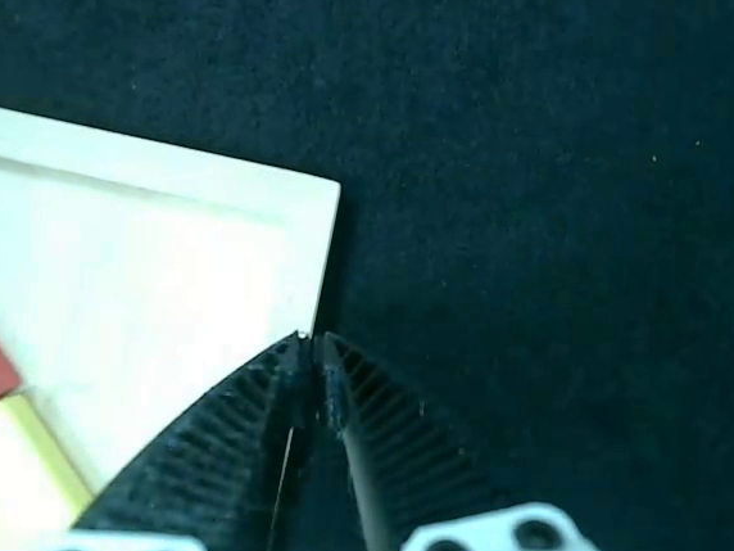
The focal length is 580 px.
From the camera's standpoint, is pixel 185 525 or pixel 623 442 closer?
pixel 185 525

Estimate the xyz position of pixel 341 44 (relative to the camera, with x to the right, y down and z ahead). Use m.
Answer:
(-0.006, -0.053, 0.135)

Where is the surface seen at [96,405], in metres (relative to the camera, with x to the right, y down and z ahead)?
(-0.063, 0.030, 0.136)

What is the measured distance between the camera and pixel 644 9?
138 millimetres

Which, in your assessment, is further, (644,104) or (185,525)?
(644,104)

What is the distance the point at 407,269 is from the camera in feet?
0.453

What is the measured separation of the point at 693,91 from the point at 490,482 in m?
0.107

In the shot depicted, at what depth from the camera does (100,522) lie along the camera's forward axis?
81 mm

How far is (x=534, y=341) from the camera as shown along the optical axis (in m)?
0.140

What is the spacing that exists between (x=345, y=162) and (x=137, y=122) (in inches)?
1.92

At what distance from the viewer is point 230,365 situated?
0.136 meters

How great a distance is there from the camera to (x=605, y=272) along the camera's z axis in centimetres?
14.0

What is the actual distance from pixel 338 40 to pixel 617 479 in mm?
124

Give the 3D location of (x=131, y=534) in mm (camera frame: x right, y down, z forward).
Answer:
(-31, 35, 78)

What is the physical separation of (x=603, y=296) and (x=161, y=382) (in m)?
0.107

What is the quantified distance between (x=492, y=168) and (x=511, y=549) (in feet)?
0.286

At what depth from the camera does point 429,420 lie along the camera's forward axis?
10.2 cm

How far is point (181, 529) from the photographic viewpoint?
0.261 ft

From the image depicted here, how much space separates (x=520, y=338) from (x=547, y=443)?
2.6cm

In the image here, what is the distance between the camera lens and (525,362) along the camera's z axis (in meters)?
0.140
